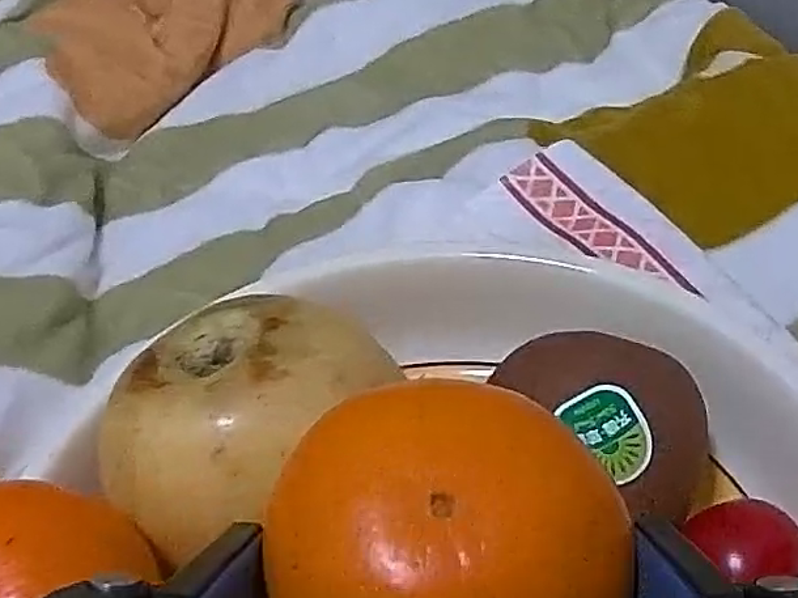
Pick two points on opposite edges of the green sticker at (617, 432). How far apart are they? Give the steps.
Real span ≈ 2.1 cm
Opposite edges: (580, 390), (649, 468)
Span in pixels = √((649 − 580)² + (468 − 390)²) = 104 px
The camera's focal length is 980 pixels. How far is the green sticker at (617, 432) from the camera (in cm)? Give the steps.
Depth = focal length × real span ÷ span in pixels = 980 × 2.1 ÷ 104 = 19.8 cm
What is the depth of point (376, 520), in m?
0.129
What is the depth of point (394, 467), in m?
0.133
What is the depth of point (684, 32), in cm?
64.3
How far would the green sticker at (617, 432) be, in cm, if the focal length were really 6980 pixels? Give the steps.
Depth = focal length × real span ÷ span in pixels = 6980 × 2.1 ÷ 104 = 140.9 cm
